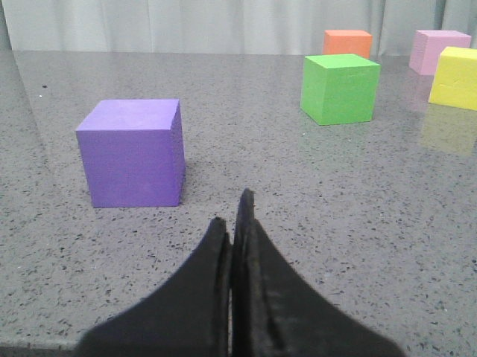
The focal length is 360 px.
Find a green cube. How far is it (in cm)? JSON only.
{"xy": [338, 88], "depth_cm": 37.8}
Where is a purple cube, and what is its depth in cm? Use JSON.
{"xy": [135, 152], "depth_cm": 23.8}
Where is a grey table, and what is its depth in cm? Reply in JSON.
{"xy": [357, 224], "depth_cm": 24.1}
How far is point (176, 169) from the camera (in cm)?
25.1
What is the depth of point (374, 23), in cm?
69.5
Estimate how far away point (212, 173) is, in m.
0.301
